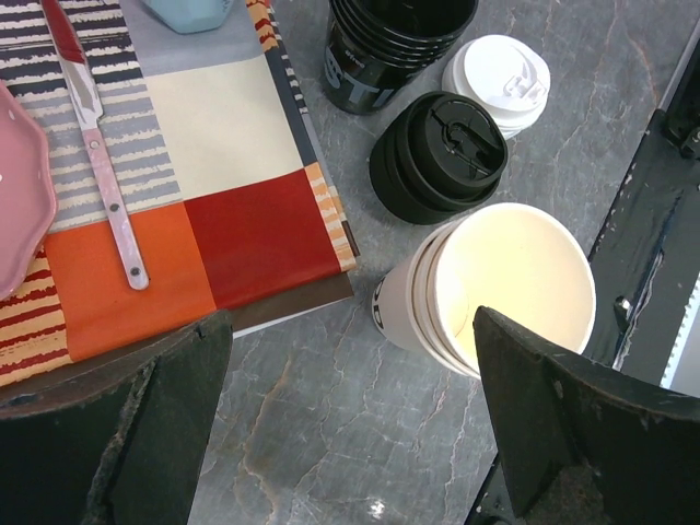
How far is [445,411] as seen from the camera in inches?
13.30

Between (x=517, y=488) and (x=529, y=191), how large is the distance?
0.331 metres

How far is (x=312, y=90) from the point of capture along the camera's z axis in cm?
35.0

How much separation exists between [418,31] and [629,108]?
28.8 cm

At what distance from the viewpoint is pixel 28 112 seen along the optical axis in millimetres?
289

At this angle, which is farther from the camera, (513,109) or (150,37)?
(513,109)

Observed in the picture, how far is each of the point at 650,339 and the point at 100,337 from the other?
0.459m

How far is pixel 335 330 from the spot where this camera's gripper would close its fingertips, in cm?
17.9

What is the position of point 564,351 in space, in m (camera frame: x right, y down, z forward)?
(0.050, 0.021, 0.101)

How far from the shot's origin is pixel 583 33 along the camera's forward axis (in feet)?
1.446

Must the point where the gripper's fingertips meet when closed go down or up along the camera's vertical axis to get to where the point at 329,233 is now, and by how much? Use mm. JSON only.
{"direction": "up", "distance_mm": 41}

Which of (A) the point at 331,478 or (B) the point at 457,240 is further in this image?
(A) the point at 331,478

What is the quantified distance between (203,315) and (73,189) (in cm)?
12.3

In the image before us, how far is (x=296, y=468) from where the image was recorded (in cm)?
30.2

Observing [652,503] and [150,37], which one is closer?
[652,503]

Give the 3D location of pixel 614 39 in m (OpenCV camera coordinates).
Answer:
(0.274, -0.238, 0.451)

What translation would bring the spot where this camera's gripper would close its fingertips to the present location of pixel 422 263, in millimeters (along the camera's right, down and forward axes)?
(35, -19, 70)

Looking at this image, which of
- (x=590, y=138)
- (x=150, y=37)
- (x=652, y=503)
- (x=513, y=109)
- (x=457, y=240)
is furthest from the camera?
(x=590, y=138)

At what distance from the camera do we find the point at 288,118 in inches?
12.98

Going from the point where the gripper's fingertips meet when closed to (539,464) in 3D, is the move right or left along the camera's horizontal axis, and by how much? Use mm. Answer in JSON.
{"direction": "right", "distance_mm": 42}

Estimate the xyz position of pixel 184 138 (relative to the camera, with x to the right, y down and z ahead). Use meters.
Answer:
(-0.127, -0.092, 0.314)

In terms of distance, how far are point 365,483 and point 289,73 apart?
320 millimetres

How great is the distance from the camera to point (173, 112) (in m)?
0.315

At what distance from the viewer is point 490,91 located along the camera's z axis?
1.161 ft

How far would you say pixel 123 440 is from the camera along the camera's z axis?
0.082m

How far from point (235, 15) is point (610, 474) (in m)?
0.377

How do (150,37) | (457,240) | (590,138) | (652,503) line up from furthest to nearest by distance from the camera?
(590,138), (150,37), (457,240), (652,503)
